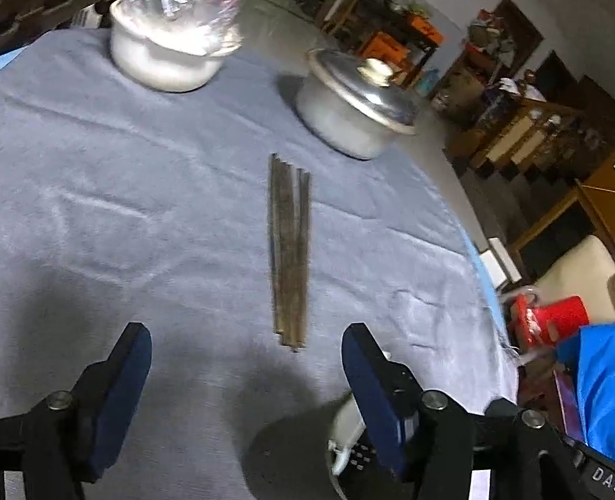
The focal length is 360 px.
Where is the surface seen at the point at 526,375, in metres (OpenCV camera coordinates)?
(1.037, 0.572, 1.379)

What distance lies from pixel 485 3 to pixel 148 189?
525.5 centimetres

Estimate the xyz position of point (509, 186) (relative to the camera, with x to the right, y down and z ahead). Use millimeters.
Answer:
(1852, -537, 2862)

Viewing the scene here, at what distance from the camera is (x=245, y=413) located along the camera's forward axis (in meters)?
0.241

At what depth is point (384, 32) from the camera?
3.688m

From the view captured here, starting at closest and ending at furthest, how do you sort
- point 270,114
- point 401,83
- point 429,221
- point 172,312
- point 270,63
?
point 172,312 → point 270,114 → point 429,221 → point 270,63 → point 401,83

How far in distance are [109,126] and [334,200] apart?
11.27 inches

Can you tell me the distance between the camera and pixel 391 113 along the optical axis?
1.640 feet

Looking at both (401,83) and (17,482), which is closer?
(17,482)

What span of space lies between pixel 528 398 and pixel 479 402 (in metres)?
1.165

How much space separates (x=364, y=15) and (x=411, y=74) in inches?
35.24

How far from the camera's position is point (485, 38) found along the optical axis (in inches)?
154.46

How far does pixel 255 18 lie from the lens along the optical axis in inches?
116.57

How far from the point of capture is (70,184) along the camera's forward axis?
258 mm

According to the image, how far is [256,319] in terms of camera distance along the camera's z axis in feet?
0.968

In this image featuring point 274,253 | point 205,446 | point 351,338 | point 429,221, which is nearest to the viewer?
point 351,338

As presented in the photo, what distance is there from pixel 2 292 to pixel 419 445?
0.836ft

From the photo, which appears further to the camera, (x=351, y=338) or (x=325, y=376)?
(x=325, y=376)

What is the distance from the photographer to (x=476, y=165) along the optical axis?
3.005m

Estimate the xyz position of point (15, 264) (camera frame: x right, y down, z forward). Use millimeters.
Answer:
(-205, 12, 195)

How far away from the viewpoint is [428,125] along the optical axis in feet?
11.725

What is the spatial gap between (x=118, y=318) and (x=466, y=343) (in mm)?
430

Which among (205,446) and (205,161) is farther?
(205,161)
